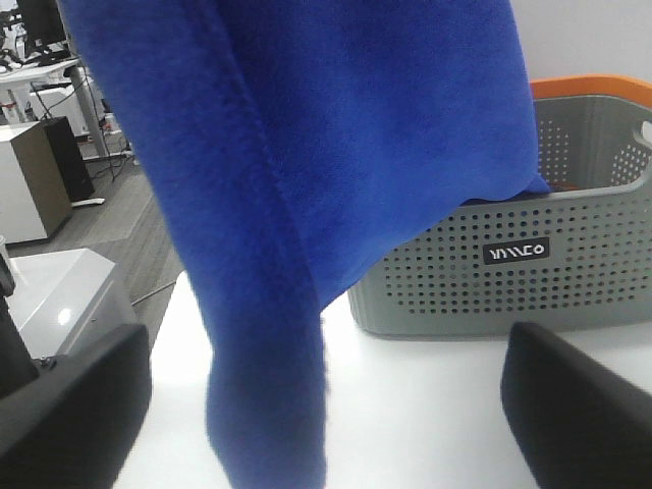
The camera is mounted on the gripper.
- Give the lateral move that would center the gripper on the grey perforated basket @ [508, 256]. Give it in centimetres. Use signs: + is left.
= -15.1
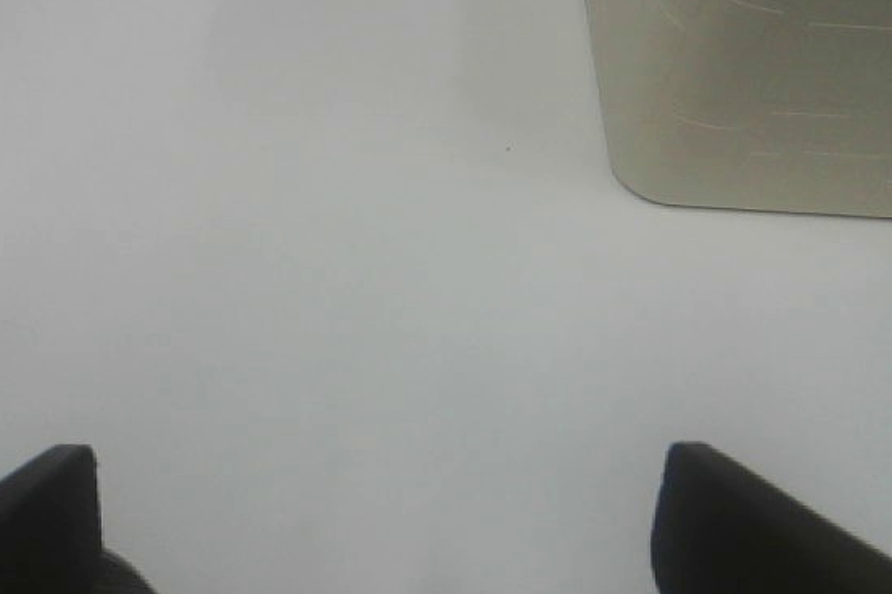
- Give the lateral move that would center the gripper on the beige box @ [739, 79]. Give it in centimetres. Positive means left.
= -16.1
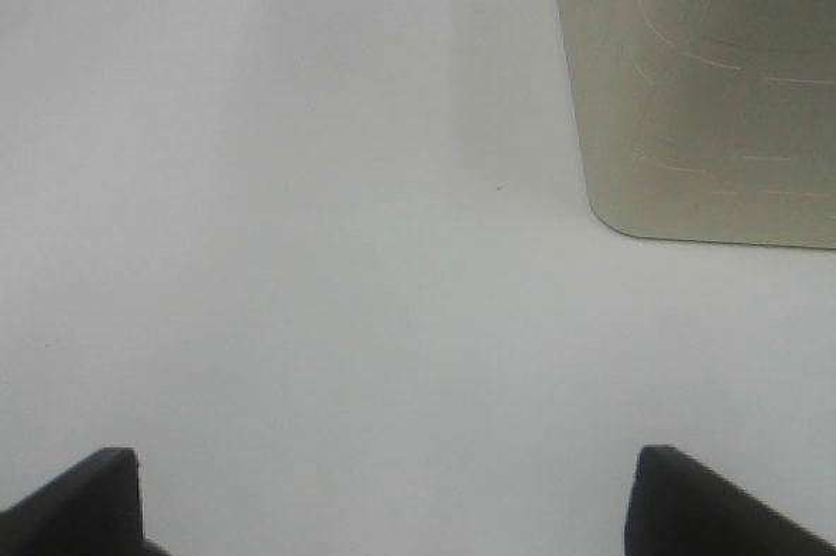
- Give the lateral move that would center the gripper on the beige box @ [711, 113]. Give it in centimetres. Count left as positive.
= -16.1
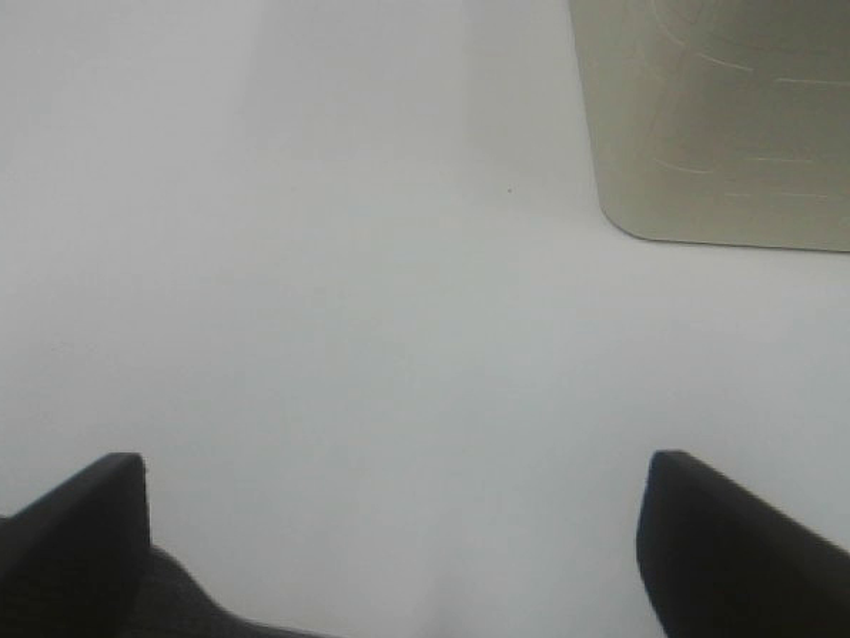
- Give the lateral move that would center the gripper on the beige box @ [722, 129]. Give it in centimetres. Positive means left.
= -16.4
